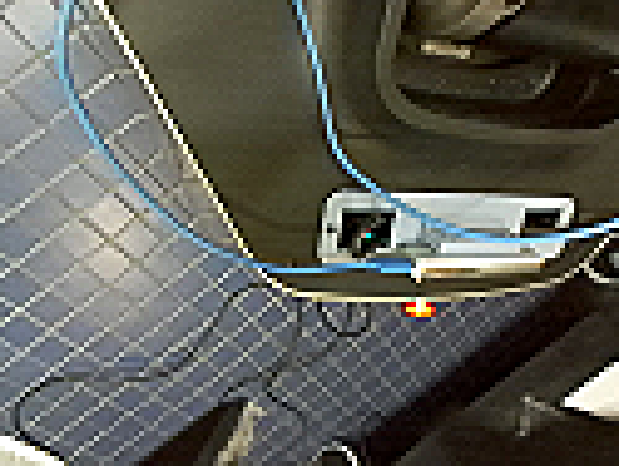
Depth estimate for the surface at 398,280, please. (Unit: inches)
12.6 inches
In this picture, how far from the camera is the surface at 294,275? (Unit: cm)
29.1 centimeters
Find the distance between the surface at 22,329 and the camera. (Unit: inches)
23.8 inches
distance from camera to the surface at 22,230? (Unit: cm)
54.4 centimeters
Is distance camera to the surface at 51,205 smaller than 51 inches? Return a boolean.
true
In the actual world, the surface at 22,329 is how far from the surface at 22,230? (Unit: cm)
15.5 centimeters
